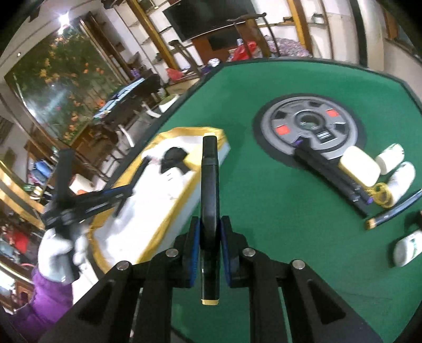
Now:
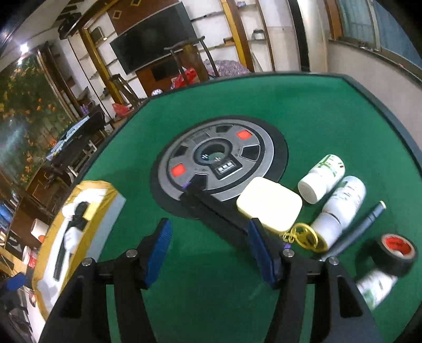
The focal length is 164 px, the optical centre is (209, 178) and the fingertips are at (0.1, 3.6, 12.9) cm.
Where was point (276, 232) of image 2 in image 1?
[364, 187]
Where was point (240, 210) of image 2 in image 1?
[343, 167]
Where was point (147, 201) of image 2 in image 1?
[256, 152]
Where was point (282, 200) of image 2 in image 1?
[370, 165]
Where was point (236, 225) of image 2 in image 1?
[339, 178]
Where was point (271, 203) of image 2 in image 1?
[362, 166]
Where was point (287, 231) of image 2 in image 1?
[371, 187]
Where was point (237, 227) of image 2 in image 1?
[340, 179]
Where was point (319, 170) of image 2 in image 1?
[389, 151]
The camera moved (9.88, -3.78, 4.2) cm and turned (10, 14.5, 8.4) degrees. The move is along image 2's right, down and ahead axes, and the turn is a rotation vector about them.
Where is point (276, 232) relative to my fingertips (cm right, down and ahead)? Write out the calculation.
In image 1: (364, 187)
Lens distortion: too large to triangulate
Estimated depth ≈ 13.5 cm
Right of the camera ≈ 6.1 cm
Down from the camera ≈ 5.0 cm
From the fingertips = (right, down, depth) - fingertips = (6.1, 5.0, 13.5) - (0.1, 3.6, 12.9) = (6.0, 1.4, 0.6) cm
Would closing now pinch that exact spot? no
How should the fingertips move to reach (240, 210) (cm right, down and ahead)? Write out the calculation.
In image 1: (343, 167)
Lens distortion: too large to triangulate
Estimated depth ≈ 16.0 cm
Right of the camera = (x - centre x) · depth / focal length = (240 - 209) · 16.0 / 164 = 3.0 cm
Down from the camera = (y - centre y) · depth / focal length = (210 - 178) · 16.0 / 164 = 3.1 cm
From the fingertips = (right, down, depth) - fingertips = (3.0, 3.1, 16.0) - (0.1, 3.6, 12.9) = (2.9, -0.5, 3.1) cm
Would closing now pinch that exact spot? no
